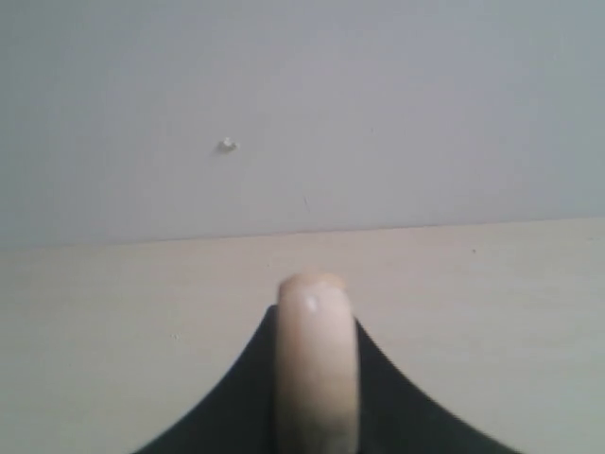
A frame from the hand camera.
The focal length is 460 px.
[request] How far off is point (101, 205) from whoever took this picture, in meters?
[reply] It's roughly 0.652 m from the lens.
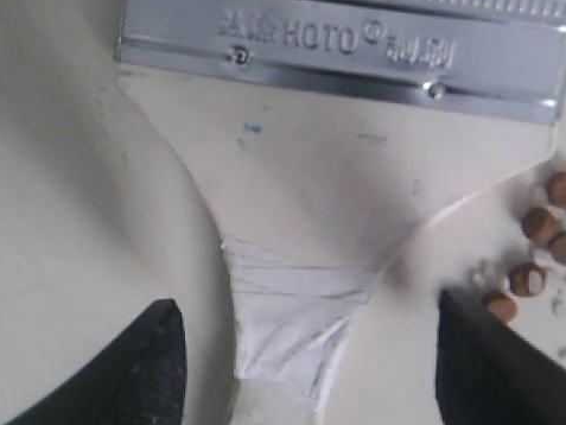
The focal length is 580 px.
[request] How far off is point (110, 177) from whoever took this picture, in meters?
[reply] It's roughly 0.143 m from the lens.
